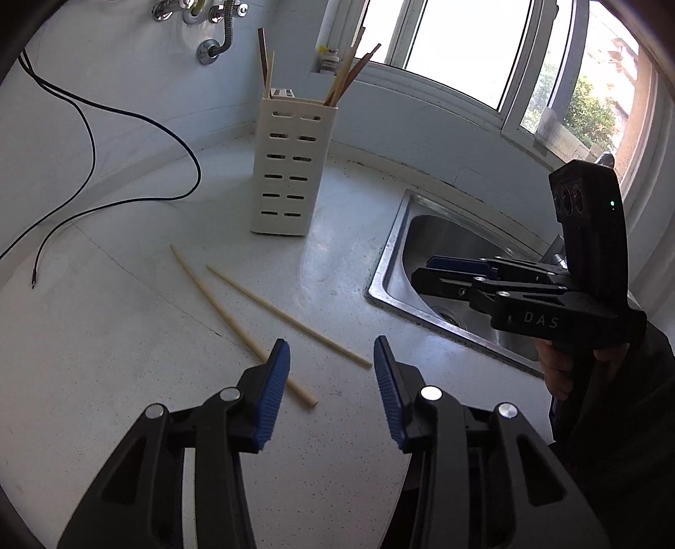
Query: Tell me which of the spot at (384, 275) and the spot at (416, 408) sits nearer to the lens.
Result: The spot at (416, 408) is nearer.
Query: Could you figure out which of the spot at (372, 456) and the spot at (244, 125) is farther away?
Result: The spot at (244, 125), by depth.
Query: From where the camera is, is the spot at (130, 380) the more distant one compared to the spot at (137, 210)?
Result: no
Query: Find the distance between the spot at (361, 351) and the camera.
Result: The spot at (361, 351) sits about 23.2 cm away.
Query: Find the distance between the spot at (130, 380) and the spot at (244, 125).
Result: About 70.3 cm apart.
